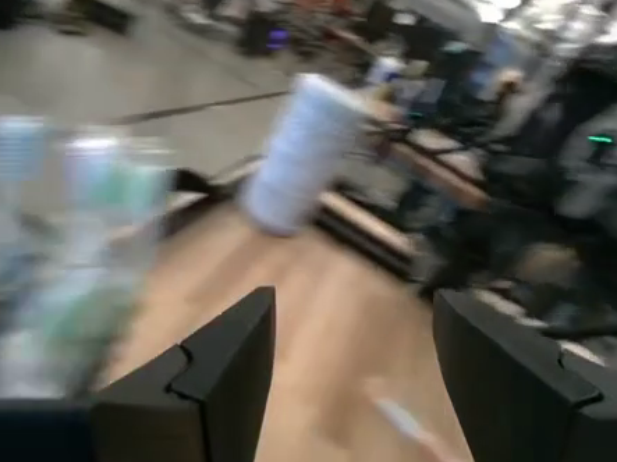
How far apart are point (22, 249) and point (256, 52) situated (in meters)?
5.644

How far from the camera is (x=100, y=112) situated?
8.485 ft

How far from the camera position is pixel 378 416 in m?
0.452

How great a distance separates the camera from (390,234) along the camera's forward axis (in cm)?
86.3

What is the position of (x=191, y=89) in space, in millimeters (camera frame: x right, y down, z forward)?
(-940, -1136, 3641)

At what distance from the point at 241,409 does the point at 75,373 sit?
0.213 meters

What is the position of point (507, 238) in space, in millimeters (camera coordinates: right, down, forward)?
(197, 8, 443)

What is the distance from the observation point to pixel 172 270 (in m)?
0.479

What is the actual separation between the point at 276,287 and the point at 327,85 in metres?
0.265

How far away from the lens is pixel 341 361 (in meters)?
0.497

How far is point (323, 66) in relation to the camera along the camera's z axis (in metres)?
5.390

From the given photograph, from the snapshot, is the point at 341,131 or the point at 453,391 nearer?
the point at 453,391

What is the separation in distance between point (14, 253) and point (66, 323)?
4.8 cm

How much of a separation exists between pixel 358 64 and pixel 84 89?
3406mm

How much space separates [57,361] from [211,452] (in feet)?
0.696

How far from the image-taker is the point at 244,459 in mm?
79

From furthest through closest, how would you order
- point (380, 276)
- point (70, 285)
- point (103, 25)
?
1. point (103, 25)
2. point (380, 276)
3. point (70, 285)

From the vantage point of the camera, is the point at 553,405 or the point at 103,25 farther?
the point at 103,25

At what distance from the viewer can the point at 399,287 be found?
0.712 meters

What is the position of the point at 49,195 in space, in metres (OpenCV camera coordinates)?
(-0.131, -0.018, 0.229)

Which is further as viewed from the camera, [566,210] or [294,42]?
[294,42]

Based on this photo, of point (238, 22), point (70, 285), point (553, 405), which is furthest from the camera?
point (238, 22)

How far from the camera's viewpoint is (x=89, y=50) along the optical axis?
3263mm
